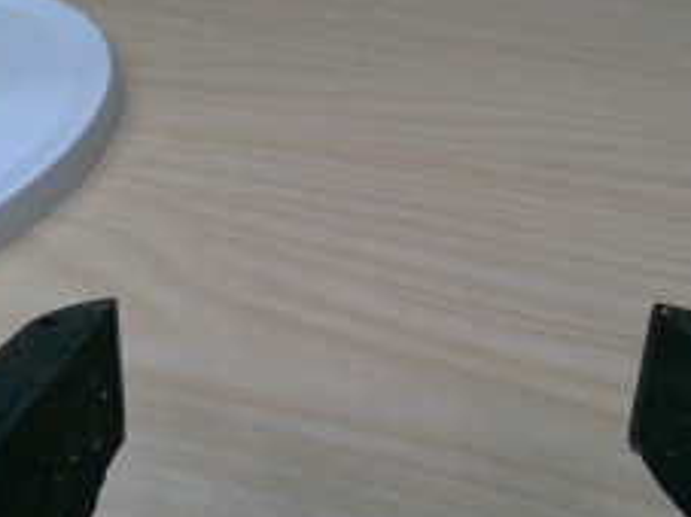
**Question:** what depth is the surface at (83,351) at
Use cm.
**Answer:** 7.9

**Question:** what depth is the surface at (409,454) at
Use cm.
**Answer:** 13.7

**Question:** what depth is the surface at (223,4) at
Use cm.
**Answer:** 30.2

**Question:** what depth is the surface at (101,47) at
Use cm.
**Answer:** 24.0

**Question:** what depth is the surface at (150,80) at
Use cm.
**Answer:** 25.0

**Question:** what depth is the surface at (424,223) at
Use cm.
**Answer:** 19.3

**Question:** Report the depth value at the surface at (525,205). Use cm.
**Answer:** 20.2

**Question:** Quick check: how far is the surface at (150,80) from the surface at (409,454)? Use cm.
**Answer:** 17.9

